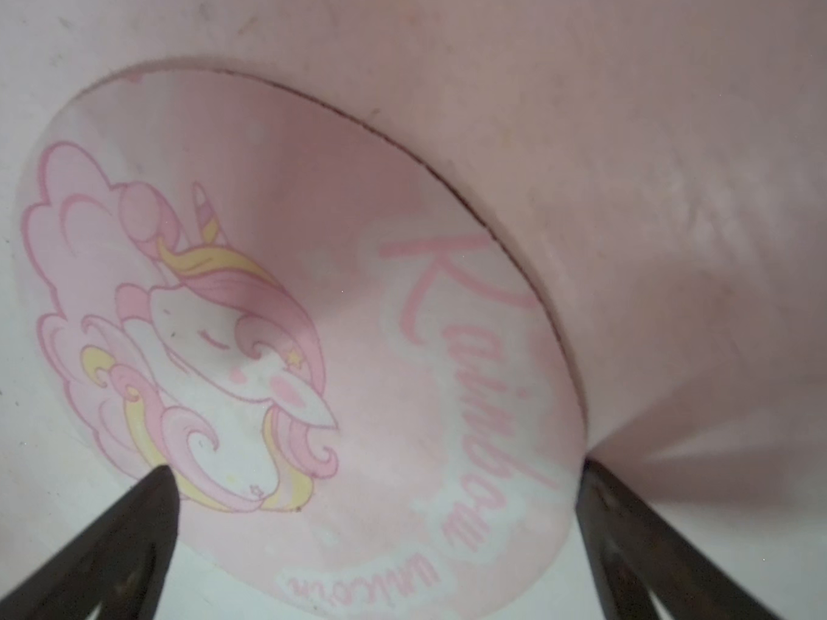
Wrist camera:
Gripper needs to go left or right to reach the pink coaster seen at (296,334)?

Left

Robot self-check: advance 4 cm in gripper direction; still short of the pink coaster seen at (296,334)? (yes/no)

No

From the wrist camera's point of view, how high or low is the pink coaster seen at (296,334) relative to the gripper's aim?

Up by 2.4 cm

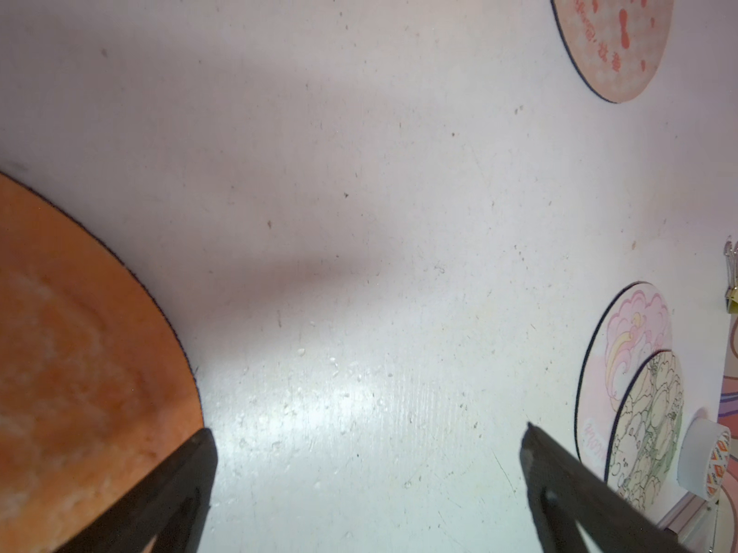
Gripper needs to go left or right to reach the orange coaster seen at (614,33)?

Right

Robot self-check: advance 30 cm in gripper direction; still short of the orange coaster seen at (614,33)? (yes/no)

No

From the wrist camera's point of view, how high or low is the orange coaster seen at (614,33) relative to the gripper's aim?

Up by 13.3 cm

